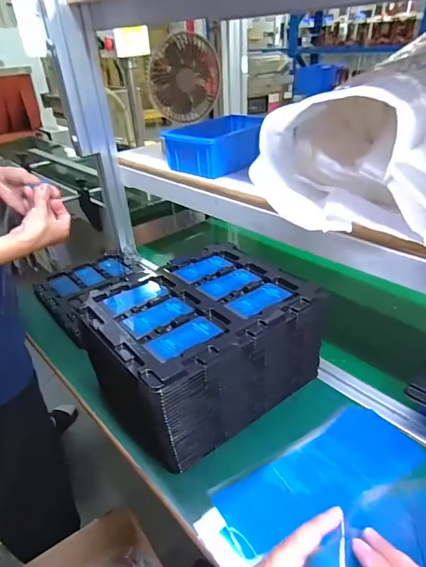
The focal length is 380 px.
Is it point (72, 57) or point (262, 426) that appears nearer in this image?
point (262, 426)

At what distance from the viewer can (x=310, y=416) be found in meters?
0.523

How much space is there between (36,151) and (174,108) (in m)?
0.871

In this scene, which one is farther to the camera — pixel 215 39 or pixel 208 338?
pixel 215 39

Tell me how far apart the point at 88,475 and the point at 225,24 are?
1302 millimetres

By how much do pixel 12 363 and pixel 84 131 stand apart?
0.492 metres

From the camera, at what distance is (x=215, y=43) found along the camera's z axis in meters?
0.979

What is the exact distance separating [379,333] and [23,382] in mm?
852

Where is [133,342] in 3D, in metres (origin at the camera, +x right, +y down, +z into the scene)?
(-0.095, 0.076, 0.435)

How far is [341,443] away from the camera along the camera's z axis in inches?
19.38

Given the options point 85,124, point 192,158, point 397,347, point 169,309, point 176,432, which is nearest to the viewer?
point 176,432

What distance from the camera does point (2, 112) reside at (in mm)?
2333

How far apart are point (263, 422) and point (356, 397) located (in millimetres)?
149

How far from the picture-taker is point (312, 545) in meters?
0.244

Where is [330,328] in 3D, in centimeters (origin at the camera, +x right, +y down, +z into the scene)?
(33.1, 14.7, 109.3)

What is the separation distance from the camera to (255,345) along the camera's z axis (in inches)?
17.97

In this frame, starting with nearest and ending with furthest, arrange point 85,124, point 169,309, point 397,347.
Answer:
point 169,309 → point 85,124 → point 397,347

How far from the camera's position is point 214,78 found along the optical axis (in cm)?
88.2

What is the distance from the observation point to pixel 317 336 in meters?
0.552

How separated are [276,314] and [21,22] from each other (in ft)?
2.315

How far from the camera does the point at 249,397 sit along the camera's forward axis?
496 mm

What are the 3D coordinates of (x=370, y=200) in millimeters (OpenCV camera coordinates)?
(213, -100, 555)

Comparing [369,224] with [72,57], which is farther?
[72,57]
